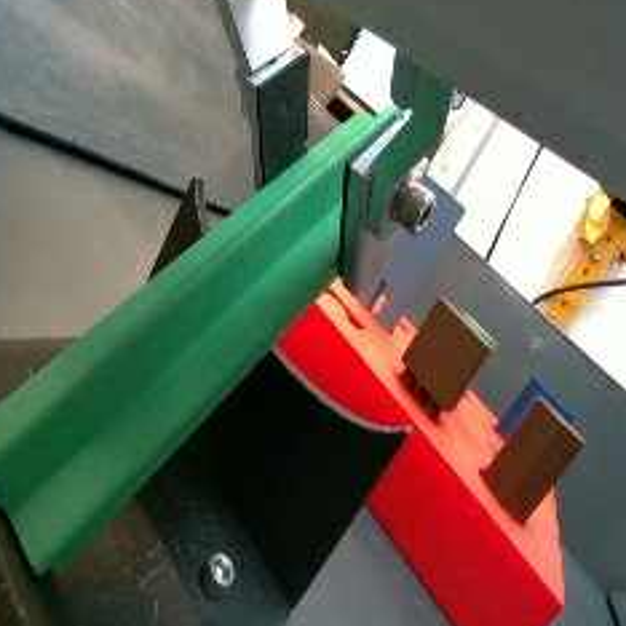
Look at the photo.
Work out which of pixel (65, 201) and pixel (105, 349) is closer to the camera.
Pixel (105, 349)
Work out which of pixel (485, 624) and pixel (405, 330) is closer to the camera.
Pixel (485, 624)
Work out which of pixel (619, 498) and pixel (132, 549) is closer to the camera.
Pixel (132, 549)
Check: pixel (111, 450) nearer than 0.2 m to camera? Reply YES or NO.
YES
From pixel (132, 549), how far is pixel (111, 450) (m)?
Approximately 0.034 m
